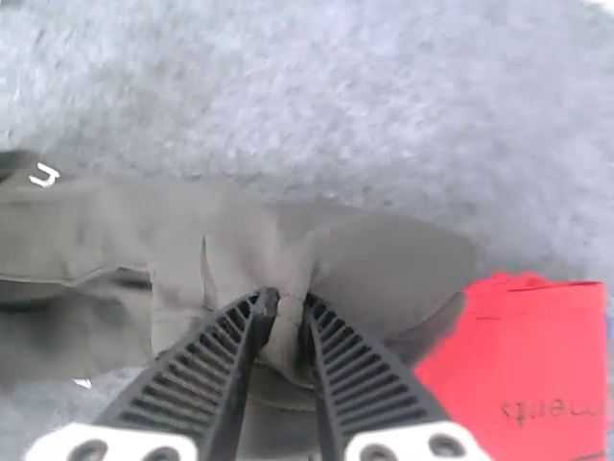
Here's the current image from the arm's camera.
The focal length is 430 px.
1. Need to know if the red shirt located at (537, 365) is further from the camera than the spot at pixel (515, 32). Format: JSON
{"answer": false}
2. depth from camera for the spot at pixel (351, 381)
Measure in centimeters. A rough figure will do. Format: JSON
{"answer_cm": 7}
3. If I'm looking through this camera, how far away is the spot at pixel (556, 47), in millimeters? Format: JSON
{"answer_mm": 347}
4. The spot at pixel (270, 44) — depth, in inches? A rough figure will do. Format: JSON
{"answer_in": 12}
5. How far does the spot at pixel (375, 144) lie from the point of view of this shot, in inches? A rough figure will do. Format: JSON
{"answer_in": 13}
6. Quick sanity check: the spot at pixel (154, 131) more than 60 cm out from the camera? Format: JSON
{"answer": false}
